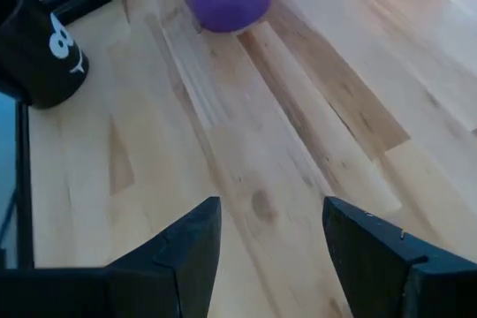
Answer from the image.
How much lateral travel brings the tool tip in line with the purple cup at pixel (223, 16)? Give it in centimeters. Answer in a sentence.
Lining my fingers up with the purple cup at pixel (223, 16) takes a sideways move of 4.5 centimeters to the left.

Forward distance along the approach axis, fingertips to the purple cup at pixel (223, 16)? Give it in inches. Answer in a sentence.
The axial distance from the jaws to the purple cup at pixel (223, 16) is 12.0 inches.

